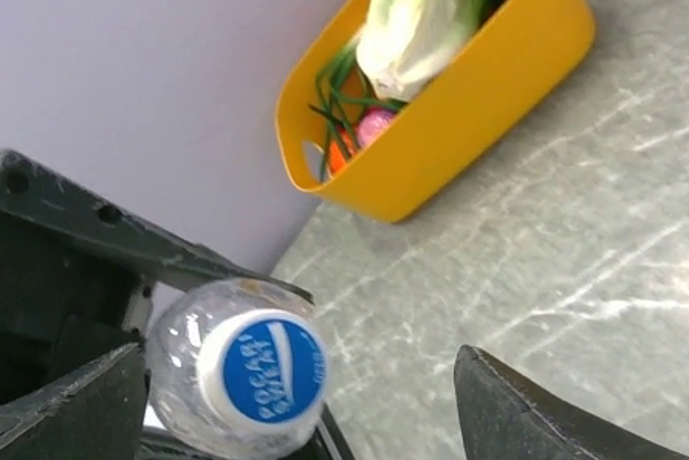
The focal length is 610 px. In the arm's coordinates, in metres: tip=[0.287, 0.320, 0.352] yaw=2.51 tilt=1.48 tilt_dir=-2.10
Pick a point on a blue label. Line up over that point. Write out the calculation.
Blue label: at (274, 360)
Going straight down, the gripper lands at: (297, 361)
Error right in the image ≈ -0.003 m
Error up in the image ≈ 0.000 m
Image right, in the arm's axes = (cos(yaw), sin(yaw)) = (cos(2.51), sin(2.51)) = (-0.807, 0.590)
Image up, in the arm's axes = (-sin(yaw), cos(yaw)) = (-0.590, -0.807)
Move = error right × image right + error up × image up = -0.003 × (-0.807, 0.590) + 0.000 × (-0.590, -0.807) = (0.002, -0.002) m
Goal = tip + move = (0.287, 0.320) + (0.002, -0.002) = (0.289, 0.318) m
Distance to move = √(0.002² + (-0.002)²) = 0.003 m
Lined up already (within 0.02 m)? 0.003 < 0.02, so yes
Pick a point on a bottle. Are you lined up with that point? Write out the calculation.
Bottle: at (237, 363)
Going straight down, the gripper lands at: (297, 361)
Error right in the image ≈ -0.007 m
Error up in the image ≈ -0.003 m
Image right, in the arm's axes = (cos(yaw), sin(yaw)) = (cos(2.51), sin(2.51)) = (-0.807, 0.590)
Image up, in the arm's axes = (-sin(yaw), cos(yaw)) = (-0.590, -0.807)
Move = error right × image right + error up × image up = -0.007 × (-0.807, 0.590) + (-0.003) × (-0.590, -0.807) = (0.007, -0.002) m
Goal = tip + move = (0.287, 0.320) + (0.007, -0.002) = (0.294, 0.318) m
Distance to move = √(0.007² + (-0.002)²) = 0.007 m
Lined up (within 0.02 m)? 0.007 < 0.02, so yes
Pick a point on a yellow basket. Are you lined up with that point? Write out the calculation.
Yellow basket: at (536, 37)
Going straight down, the gripper lands at: (297, 361)
Error right in the image ≈ -0.008 m (measured parallel to the ground, though from here the point appears right of the landing spot)
Error up in the image ≈ 0.372 m
Image right, in the arm's axes = (cos(yaw), sin(yaw)) = (cos(2.51), sin(2.51)) = (-0.807, 0.590)
Image up, in the arm's axes = (-sin(yaw), cos(yaw)) = (-0.590, -0.807)
Move = error right × image right + error up × image up = -0.008 × (-0.807, 0.590) + 0.372 × (-0.590, -0.807) = (-0.213, -0.305) m
Goal = tip + move = (0.287, 0.320) + (-0.213, -0.305) = (0.074, 0.015) m
Distance to move = √((-0.213)² + (-0.305)²) = 0.372 m
Lined up (within 0.02 m)? 0.372 ≥ 0.02, so no
